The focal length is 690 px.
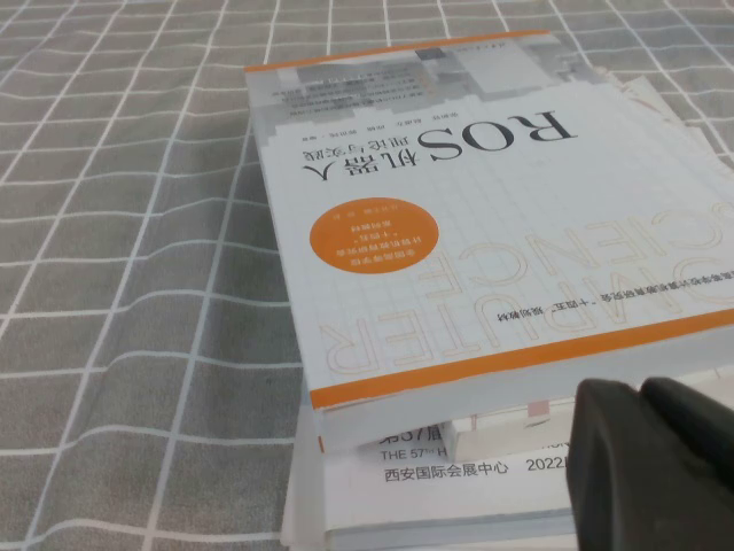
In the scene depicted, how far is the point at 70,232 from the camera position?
14.75 inches

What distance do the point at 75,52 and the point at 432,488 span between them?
19.40 inches

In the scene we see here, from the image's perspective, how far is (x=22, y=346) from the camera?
0.310m

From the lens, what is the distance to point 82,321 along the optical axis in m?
0.321

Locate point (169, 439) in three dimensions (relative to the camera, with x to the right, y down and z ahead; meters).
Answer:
(-0.071, 0.057, 0.259)

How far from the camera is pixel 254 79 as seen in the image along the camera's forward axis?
1.283 feet

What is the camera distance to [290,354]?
296 mm

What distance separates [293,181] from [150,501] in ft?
0.472

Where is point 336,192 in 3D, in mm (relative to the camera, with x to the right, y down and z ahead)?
(-10, -40, 299)

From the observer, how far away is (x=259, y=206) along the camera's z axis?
37.9cm

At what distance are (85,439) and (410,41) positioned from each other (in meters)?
0.412

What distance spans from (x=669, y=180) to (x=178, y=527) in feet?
0.765

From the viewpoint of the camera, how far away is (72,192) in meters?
0.405

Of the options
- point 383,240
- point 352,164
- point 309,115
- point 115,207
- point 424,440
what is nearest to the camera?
point 424,440

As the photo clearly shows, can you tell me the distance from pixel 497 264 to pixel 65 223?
24.7 centimetres

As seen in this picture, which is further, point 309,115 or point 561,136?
point 309,115

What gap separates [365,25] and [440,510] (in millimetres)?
462

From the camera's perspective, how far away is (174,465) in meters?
0.251

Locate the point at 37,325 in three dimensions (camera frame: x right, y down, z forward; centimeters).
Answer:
(-14.7, 1.8, 32.0)

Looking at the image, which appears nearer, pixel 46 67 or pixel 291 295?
pixel 291 295

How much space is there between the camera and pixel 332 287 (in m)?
0.249

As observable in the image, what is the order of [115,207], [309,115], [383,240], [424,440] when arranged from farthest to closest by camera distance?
[115,207] > [309,115] > [383,240] > [424,440]

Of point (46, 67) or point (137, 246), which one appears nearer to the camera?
point (137, 246)
